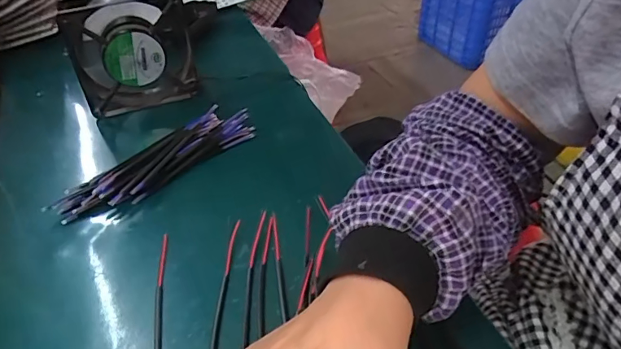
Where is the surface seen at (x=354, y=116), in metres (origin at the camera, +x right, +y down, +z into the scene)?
(0.169, -0.227, 1.805)

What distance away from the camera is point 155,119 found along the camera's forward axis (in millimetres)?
502

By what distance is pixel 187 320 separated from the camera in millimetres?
303

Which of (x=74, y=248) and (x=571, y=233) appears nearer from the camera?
(x=571, y=233)

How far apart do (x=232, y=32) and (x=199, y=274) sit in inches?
16.65

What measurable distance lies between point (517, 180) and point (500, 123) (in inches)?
1.61

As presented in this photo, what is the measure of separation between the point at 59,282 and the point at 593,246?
0.341 meters

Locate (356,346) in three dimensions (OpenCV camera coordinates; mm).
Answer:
(20, 75, 202)

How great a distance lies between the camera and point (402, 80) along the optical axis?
1.938 metres

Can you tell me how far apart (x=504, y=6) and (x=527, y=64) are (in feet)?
5.239

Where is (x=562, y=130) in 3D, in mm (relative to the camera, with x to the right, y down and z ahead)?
(156, -28, 298)

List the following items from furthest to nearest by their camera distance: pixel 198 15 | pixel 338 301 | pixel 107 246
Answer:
1. pixel 198 15
2. pixel 107 246
3. pixel 338 301

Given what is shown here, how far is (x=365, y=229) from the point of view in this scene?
26.1 centimetres

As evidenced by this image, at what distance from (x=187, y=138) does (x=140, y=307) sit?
0.177 metres

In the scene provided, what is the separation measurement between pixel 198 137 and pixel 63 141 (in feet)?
0.511

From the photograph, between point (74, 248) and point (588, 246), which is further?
point (74, 248)

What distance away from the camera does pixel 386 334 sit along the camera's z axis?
208 mm

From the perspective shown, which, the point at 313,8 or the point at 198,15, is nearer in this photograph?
the point at 198,15

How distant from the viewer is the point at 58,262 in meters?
0.342

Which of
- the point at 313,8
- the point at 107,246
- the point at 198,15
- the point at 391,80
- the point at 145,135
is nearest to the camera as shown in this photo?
the point at 107,246

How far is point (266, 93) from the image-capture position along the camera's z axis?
0.518 metres

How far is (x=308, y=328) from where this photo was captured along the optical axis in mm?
212

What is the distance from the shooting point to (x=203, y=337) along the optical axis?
29.4cm
